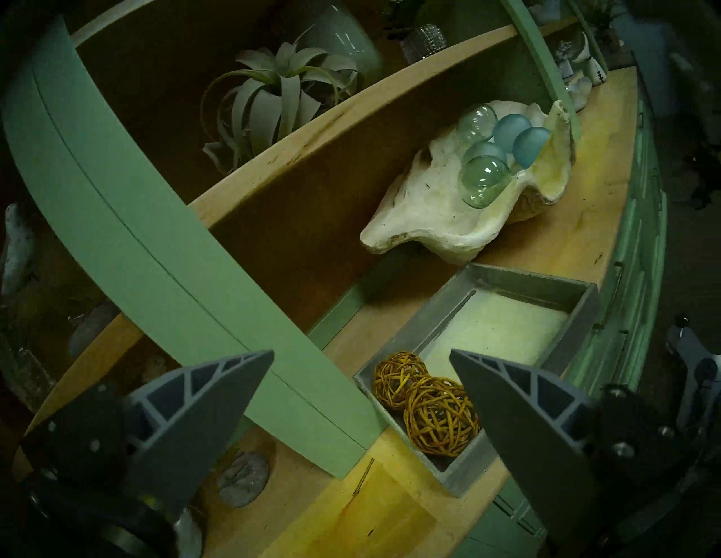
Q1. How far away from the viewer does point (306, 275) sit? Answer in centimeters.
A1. About 60.0 centimeters.

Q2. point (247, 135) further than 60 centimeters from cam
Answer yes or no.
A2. No.

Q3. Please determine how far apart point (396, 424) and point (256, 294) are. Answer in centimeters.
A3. About 21.2 centimeters.

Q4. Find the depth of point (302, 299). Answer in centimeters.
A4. About 60.0 centimeters.

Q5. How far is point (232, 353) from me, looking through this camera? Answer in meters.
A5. About 0.256 meters.

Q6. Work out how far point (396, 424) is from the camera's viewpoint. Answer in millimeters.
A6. About 302 millimeters.

